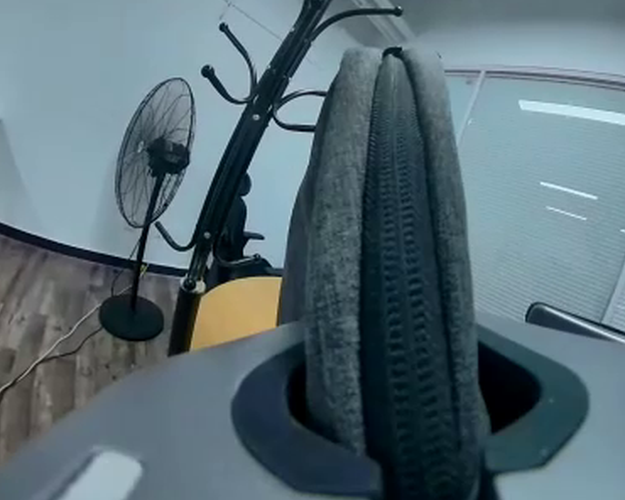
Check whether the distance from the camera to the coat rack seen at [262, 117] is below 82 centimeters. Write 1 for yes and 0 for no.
1
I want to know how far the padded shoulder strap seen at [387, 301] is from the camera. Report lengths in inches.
about 2.8 inches
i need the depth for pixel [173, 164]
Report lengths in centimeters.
about 125.5 centimeters
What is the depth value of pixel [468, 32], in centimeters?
about 114.9 centimeters
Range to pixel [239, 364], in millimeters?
about 85 millimeters
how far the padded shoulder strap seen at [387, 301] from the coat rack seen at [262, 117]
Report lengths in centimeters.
about 46.4 centimeters
